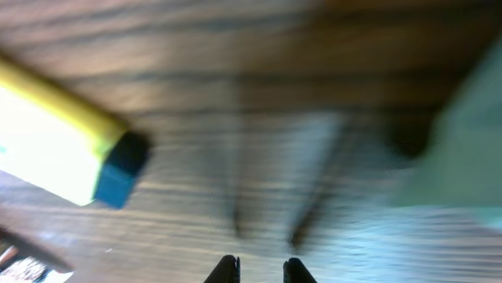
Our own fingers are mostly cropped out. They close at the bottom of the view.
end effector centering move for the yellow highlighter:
Left 4.7 centimeters, up 4.9 centimeters.
